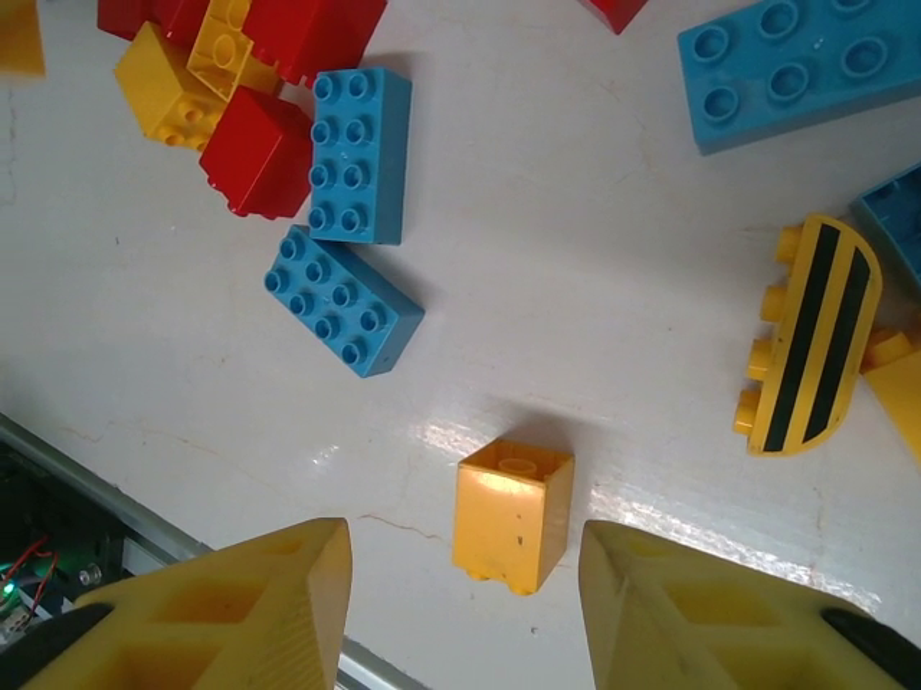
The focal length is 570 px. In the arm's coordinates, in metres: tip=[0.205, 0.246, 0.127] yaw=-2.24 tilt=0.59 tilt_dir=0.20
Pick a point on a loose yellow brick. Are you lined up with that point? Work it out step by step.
Loose yellow brick: pixel (513, 515)
Going straight down, the gripper lands at: (615, 414)
Offset right in the image: about -0.025 m
Offset up in the image: about -0.030 m
Image right, in the arm's axes = (cos(yaw), sin(yaw)) = (cos(-2.24), sin(-2.24)) = (-0.620, -0.784)
Image up, in the arm's axes = (-sin(yaw), cos(yaw)) = (0.784, -0.620)
Move = offset right * image right + offset up * image up = -0.025 * (-0.620, -0.784) + (-0.030) * (0.784, -0.620) = (-0.008, 0.038) m
Target = tip + move = (0.205, 0.246) + (-0.008, 0.038) = (0.197, 0.284) m
Length of the move = sqrt((-0.008)^2 + 0.038^2) = 0.039 m
Lined up (within 0.02 m)? 0.039 >= 0.02, so no
